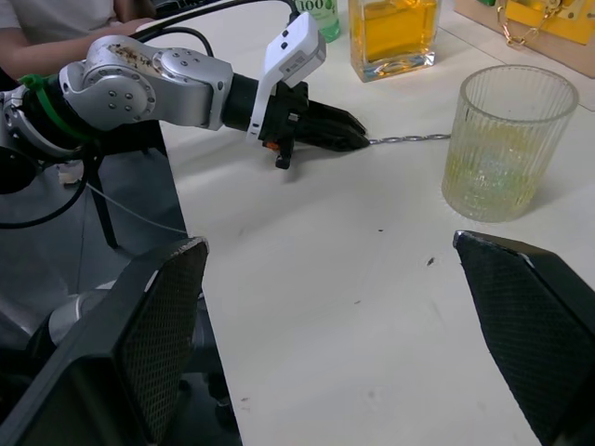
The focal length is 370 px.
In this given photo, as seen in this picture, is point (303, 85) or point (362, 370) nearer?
point (362, 370)

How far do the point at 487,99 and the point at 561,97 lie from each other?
0.047m

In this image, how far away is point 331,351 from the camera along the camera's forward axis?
23.5cm

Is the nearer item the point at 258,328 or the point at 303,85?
the point at 258,328

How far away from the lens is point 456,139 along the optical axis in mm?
263

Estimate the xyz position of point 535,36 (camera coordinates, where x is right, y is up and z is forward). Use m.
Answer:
(0.270, 0.209, 0.407)

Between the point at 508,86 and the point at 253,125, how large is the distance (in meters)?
0.200

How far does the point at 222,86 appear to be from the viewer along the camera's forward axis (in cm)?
30.5

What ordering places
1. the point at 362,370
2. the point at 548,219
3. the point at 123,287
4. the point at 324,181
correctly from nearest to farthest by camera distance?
the point at 123,287, the point at 362,370, the point at 548,219, the point at 324,181

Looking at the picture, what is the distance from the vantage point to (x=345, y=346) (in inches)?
9.28

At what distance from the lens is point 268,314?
10.15 inches

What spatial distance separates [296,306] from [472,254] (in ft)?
0.584

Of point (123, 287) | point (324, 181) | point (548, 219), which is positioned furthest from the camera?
point (324, 181)

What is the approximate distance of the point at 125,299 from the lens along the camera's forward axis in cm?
6.4

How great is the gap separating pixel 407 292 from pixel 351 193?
0.103m

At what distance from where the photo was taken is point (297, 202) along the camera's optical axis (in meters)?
0.322

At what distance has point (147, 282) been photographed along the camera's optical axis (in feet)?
0.224

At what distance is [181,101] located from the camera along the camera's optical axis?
0.992ft

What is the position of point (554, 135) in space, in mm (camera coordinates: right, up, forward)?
(162, 54, 227)

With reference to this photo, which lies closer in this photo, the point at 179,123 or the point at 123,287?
the point at 123,287

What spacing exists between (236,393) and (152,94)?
0.234 m

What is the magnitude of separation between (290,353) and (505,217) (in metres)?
0.192

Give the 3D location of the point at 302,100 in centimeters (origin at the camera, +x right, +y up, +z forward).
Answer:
(0.4, 10.3, 31.3)
